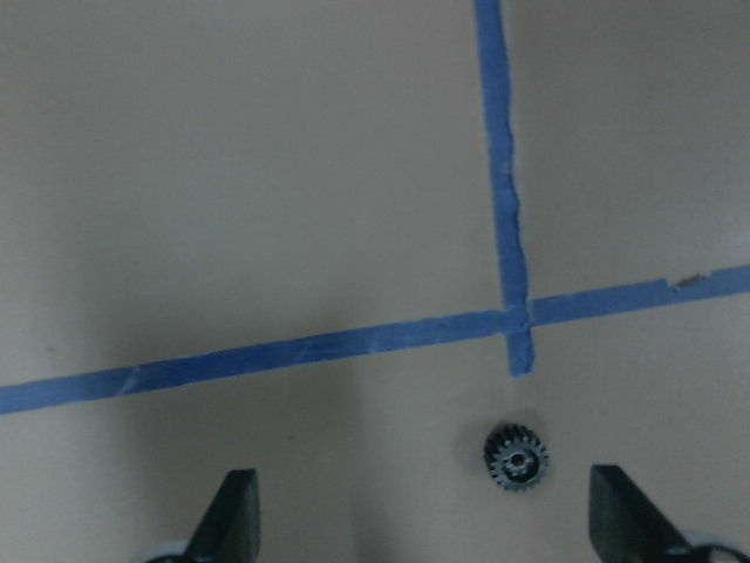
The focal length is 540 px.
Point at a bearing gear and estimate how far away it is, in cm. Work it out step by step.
Pixel: (517, 458)
Edge pixels: (500, 429), (531, 486)
Span in the image = √((531 − 500)² + (486 − 429)²) = 65 px
Actual span ≈ 2.3 cm
Depth = focal length × actual span ÷ span in the image = 540 × 2.3 ÷ 65 = 19.1 cm
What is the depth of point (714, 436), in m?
0.205
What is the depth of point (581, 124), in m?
0.185
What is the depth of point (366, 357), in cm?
19.5
